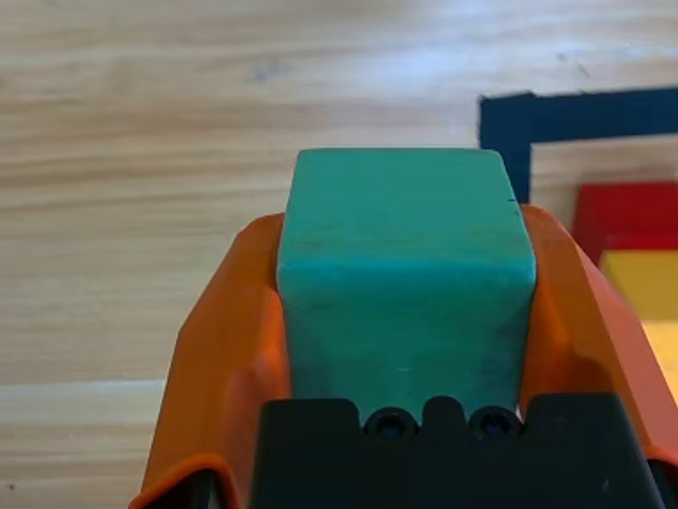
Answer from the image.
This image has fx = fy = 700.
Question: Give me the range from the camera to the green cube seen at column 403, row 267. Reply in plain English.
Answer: 11.1 cm, roughly.

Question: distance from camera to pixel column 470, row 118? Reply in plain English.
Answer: Roughly 25.8 cm.

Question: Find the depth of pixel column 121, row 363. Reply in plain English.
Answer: Looks like 33.0 cm.

